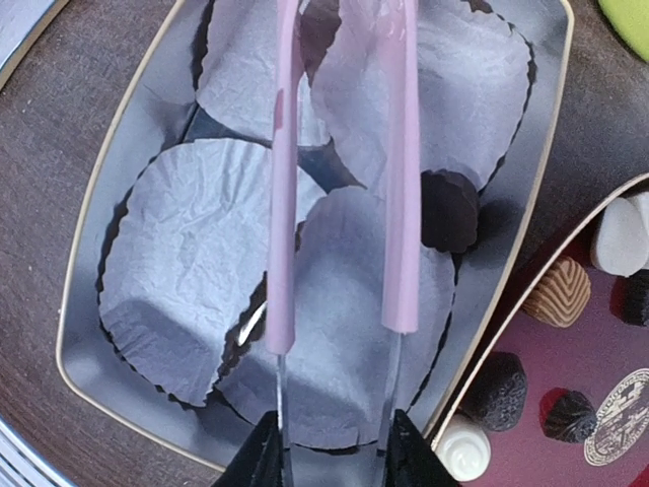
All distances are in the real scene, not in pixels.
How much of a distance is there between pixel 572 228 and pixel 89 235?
16.9cm

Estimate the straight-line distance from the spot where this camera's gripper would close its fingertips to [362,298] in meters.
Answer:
0.050

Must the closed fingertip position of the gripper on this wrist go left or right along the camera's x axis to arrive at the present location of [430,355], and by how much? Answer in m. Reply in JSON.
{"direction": "right", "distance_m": 0.032}

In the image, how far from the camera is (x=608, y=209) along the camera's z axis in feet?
0.378

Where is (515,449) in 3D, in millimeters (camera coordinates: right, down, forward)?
(97, 108, 138)

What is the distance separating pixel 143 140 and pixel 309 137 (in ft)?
0.194

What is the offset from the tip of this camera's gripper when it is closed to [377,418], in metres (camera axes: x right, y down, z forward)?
(0.018, 0.016, 0.032)

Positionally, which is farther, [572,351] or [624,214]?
[572,351]

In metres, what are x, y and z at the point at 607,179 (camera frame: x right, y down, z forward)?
(0.141, -0.032, 0.133)

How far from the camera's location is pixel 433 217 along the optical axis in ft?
0.374

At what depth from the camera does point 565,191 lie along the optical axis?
13.3cm

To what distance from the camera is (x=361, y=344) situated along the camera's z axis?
12.9 centimetres

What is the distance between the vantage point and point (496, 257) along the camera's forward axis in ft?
0.304

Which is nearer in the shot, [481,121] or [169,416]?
[169,416]

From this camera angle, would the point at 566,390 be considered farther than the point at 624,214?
Yes

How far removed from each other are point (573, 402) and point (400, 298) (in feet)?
0.459

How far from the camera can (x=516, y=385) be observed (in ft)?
0.389

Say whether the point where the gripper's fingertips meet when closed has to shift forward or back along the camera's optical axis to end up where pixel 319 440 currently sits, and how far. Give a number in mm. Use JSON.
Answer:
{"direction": "forward", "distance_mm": 28}

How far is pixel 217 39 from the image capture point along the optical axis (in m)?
0.104

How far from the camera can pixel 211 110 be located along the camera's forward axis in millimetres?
121

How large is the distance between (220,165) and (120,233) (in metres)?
0.043

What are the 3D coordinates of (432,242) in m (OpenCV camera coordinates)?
(0.037, 0.001, 0.119)

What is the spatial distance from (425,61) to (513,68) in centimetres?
3.7

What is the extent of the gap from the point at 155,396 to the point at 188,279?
1.85 inches

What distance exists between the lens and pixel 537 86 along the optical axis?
9.8cm
